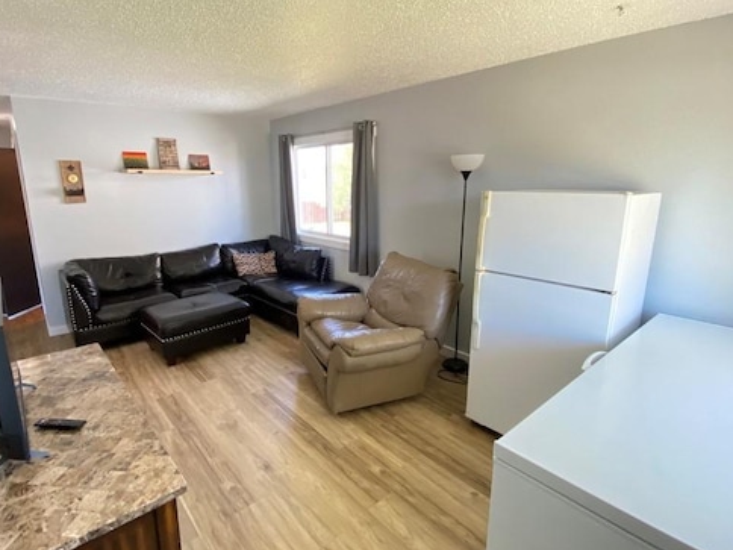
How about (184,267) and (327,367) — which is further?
(184,267)

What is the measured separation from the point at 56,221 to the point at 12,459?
3.62 m

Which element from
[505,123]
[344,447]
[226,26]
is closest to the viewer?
[226,26]

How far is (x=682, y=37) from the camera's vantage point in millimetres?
2226

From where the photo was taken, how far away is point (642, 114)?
7.88 feet

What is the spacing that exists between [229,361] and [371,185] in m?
2.18

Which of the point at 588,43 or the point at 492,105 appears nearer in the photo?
the point at 588,43

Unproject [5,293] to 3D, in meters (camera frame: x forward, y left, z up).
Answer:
(4.53, 4.65, -0.23)

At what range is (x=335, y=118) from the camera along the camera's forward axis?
4291mm

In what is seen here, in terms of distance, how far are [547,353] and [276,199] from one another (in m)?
4.24

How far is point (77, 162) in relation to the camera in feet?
12.3

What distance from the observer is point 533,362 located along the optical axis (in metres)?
2.32

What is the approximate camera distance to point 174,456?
2.26 metres

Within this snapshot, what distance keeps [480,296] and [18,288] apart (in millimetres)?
5658

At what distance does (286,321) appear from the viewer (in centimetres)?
405

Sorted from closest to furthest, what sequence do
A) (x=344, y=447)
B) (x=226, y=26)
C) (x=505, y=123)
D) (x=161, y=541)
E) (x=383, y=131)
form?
(x=161, y=541) < (x=226, y=26) < (x=344, y=447) < (x=505, y=123) < (x=383, y=131)

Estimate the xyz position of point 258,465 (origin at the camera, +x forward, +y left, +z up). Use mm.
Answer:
(2219, 640, -1097)

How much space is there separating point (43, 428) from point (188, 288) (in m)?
3.13

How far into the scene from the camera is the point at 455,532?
1.89 meters

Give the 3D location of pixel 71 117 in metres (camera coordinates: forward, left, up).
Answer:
(3.63, 3.03, 1.62)

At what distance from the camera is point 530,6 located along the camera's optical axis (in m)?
1.92

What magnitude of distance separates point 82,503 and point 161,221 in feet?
13.6
